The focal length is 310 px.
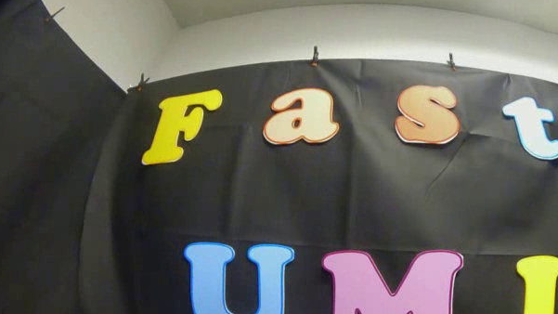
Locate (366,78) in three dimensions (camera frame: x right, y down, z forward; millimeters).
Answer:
(286, -325, 991)

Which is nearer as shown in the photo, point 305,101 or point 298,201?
point 298,201

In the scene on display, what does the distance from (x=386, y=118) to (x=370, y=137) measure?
10.1cm

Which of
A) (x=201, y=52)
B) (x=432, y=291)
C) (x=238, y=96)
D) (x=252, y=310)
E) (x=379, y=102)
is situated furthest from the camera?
(x=201, y=52)

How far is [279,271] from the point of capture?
0.72m

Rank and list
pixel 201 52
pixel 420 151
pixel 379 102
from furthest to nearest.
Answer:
1. pixel 201 52
2. pixel 379 102
3. pixel 420 151

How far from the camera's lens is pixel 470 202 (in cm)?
66.1

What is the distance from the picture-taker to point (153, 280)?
815mm

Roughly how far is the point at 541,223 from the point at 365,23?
70.93 inches

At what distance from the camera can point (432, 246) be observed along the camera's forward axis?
0.63 metres

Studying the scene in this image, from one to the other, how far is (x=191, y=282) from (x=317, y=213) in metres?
0.44

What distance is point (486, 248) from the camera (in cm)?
58.1

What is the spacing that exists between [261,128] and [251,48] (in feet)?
3.39

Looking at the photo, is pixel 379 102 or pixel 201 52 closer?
pixel 379 102

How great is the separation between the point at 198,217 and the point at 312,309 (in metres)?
0.45

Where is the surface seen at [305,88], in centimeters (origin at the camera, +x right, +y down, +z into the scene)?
(8.1, -27.0, 101.0)

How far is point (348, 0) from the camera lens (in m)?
2.06

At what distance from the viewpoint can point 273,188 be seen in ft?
2.78

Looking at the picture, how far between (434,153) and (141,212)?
956mm

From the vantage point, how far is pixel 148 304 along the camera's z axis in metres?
0.79

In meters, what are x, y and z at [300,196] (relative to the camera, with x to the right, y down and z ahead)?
(0.059, 0.123, 0.815)

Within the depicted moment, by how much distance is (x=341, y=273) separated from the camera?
2.195ft

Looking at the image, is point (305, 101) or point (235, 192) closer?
point (235, 192)
